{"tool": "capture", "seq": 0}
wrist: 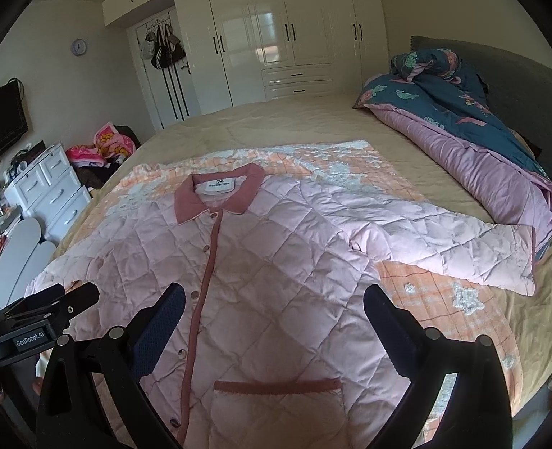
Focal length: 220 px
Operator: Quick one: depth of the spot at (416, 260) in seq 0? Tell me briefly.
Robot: Maybe 285 millimetres.
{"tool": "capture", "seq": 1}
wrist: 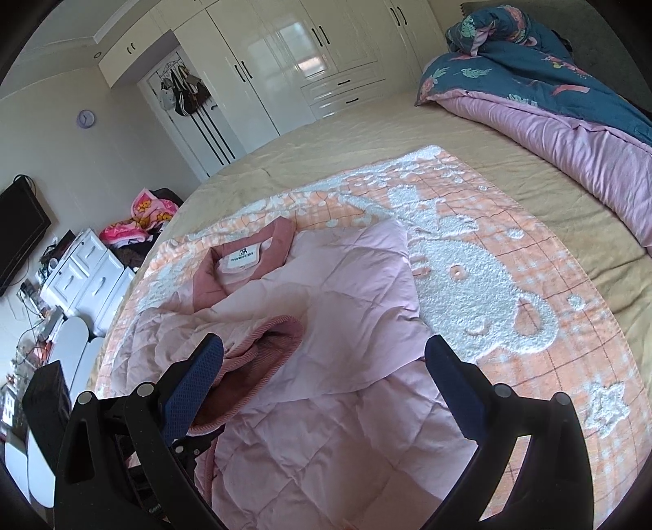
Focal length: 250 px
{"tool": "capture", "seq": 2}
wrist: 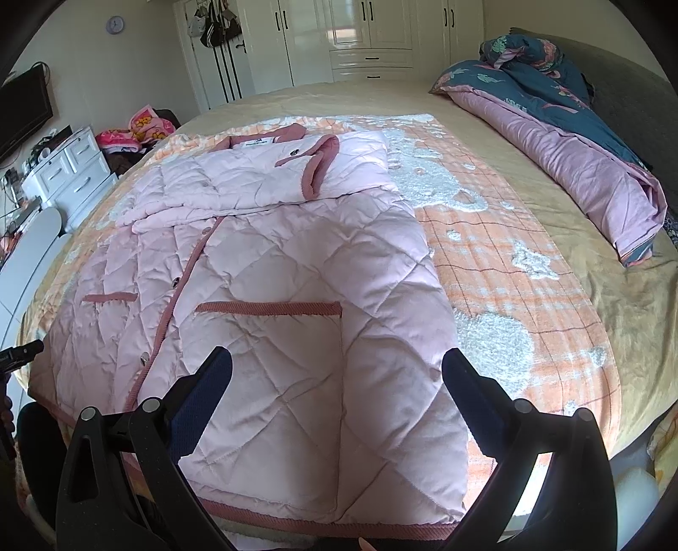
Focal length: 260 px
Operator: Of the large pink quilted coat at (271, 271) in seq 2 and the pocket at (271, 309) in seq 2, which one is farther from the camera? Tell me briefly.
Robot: My answer is the large pink quilted coat.
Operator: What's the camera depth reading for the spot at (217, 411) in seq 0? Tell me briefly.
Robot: Roughly 176 millimetres from the viewpoint.
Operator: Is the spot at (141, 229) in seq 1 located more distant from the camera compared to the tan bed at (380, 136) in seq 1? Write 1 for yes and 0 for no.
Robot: 1
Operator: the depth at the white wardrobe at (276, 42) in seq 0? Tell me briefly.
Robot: About 1844 millimetres.
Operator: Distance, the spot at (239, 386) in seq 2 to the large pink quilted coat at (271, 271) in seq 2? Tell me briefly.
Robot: approx 119 millimetres
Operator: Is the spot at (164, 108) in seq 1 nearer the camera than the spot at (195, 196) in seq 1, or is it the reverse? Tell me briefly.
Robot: The closer one is the spot at (195, 196) in seq 1.
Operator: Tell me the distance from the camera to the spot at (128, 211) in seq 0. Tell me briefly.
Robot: Estimated at 581 millimetres.
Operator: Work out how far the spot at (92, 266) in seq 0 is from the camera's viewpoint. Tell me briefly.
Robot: Looks like 369 millimetres.
